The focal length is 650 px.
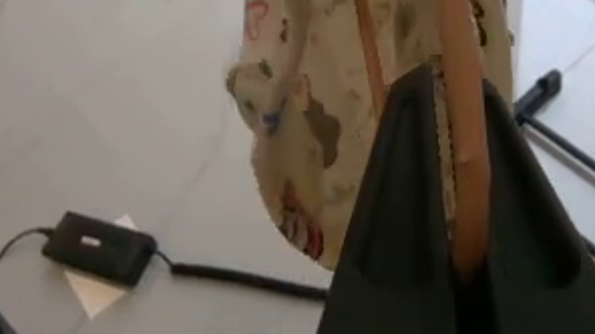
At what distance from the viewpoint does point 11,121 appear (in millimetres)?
1468

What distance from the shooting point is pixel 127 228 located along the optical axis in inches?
51.34

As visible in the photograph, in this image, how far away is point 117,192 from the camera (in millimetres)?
1329

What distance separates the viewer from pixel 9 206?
4.548ft

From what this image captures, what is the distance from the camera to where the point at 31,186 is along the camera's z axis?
4.562 ft

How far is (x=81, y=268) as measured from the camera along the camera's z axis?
131.1cm

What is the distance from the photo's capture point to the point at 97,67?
57.45 inches

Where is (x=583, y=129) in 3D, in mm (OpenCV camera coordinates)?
(520, -66, 1125)

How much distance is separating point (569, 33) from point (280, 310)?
2.495 feet

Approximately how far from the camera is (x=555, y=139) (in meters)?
1.133

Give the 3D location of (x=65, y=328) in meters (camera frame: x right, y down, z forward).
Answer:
(-0.415, 0.290, 1.280)

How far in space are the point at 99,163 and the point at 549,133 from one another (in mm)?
878

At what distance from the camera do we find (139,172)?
4.356 ft

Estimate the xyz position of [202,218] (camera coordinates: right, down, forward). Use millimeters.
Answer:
(-171, 91, 1257)
